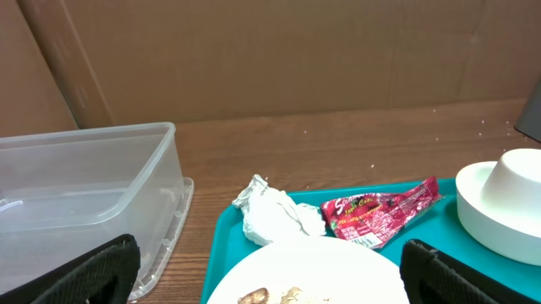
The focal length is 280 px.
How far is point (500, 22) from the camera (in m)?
0.499
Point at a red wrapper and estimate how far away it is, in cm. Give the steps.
Pixel: (367, 218)
Endpoints: (331, 229), (430, 206)
Apparent span = √((430 - 331)² + (229 - 206)²) = 102 px
True span ≈ 11.2 cm
Distance from the camera = focal length × true span / apparent span = 280 × 11.2 / 102 = 30.7 cm
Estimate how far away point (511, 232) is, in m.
0.233
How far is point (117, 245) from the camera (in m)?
0.083
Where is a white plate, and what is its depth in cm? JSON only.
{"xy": [330, 266], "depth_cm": 25.5}
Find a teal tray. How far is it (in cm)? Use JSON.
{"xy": [436, 228], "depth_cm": 29.9}
